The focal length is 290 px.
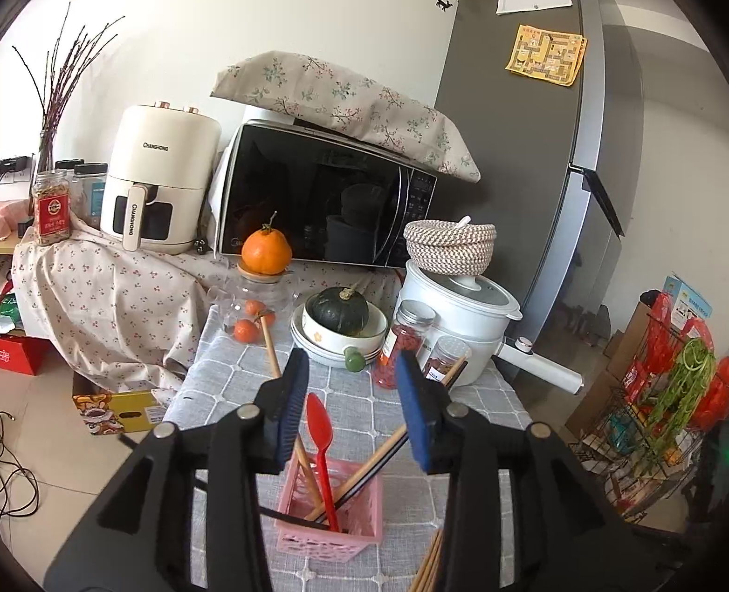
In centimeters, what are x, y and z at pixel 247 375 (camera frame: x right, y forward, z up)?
(-17.3, 39.1, -12.0)

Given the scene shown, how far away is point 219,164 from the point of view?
48.2 cm

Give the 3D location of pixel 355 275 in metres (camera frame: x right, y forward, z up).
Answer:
(-0.020, 0.678, 0.050)

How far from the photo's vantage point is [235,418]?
0.234ft

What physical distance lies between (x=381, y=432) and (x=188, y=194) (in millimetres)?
536

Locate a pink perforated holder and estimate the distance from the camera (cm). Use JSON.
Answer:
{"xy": [329, 518], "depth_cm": 18.4}

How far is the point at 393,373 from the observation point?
44.9cm

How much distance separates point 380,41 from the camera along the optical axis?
656 mm

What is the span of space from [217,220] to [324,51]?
621 mm

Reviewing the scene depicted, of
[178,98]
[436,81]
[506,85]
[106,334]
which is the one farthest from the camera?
[436,81]

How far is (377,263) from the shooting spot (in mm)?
655

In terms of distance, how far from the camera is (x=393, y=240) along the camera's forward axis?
640mm

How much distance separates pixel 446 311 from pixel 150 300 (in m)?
0.521

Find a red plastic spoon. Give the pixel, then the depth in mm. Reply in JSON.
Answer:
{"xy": [319, 425], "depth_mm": 183}

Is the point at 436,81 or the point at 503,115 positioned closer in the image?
the point at 503,115

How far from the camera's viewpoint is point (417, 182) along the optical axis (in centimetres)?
59.7

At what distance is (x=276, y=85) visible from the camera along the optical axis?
13.61 inches

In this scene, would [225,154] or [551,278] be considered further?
[551,278]

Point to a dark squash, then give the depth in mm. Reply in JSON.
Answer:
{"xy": [338, 311], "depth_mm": 466}

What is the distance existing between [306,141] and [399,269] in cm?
42.0
